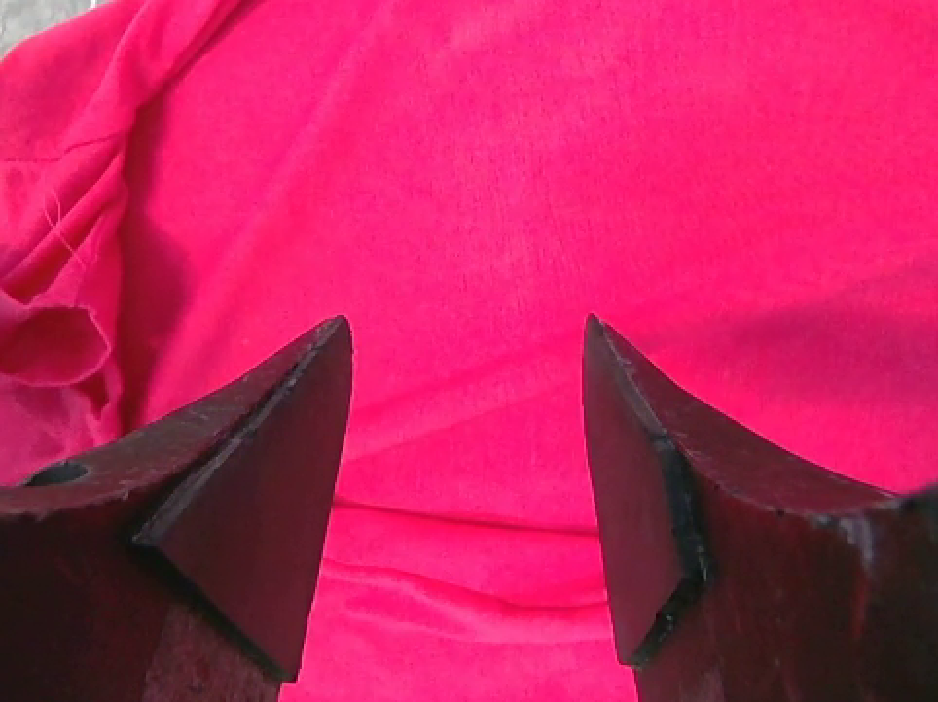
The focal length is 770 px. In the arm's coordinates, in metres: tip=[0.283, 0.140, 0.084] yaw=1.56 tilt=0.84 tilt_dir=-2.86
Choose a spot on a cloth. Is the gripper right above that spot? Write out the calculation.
Cloth: pixel (715, 65)
Spot straight below the gripper: (551, 290)
Gap right in the image ~ 0.043 m
Gap up in the image ~ 0.060 m
Image right, in the arm's axes = (cos(yaw), sin(yaw)) = (cos(1.56), sin(1.56)) = (0.011, 1.000)
Image up, in the arm's axes = (-sin(yaw), cos(yaw)) = (-1.000, 0.011)
Move = gap right * image right + gap up * image up = 0.043 * (0.011, 1.000) + 0.060 * (-1.000, 0.011) = (-0.060, 0.044) m
Goal = tip + move = (0.283, 0.140) + (-0.060, 0.044) = (0.223, 0.184) m
Distance to move = sqrt((-0.060)**2 + 0.044**2) = 0.074 m
Lined up (within 0.02 m)? 0.074 >= 0.02, so no
